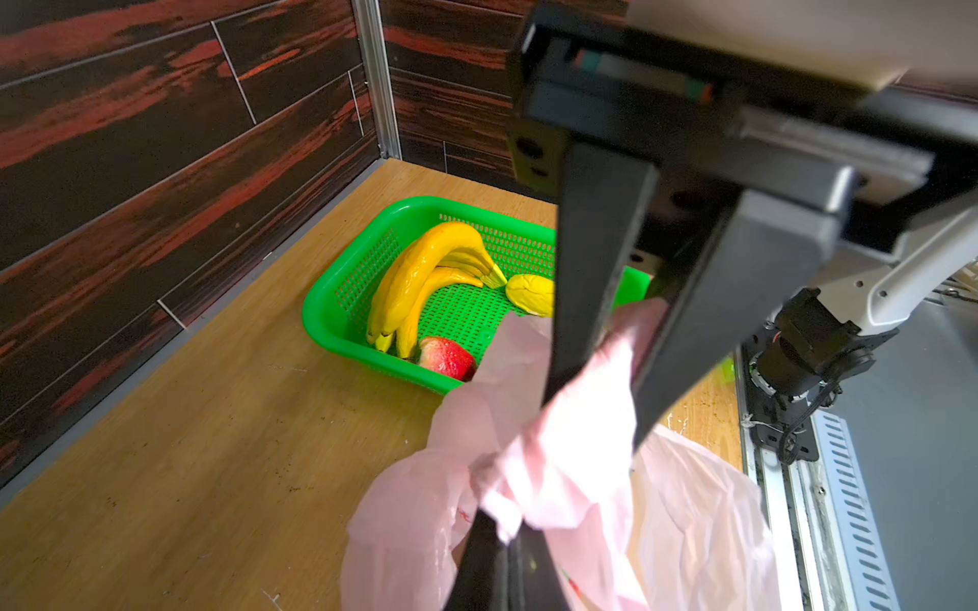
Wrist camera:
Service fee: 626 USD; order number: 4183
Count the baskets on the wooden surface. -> One basket
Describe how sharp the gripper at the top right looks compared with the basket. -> The top of the gripper is blurry, while the basket looks sharper.
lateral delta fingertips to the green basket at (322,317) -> Left: 193 millimetres.
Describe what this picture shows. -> A black robotic gripper holds a pale pink plastic bag over a wooden tabletop, near a green basket with bananas and other produce-like items in it.
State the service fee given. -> 626 USD
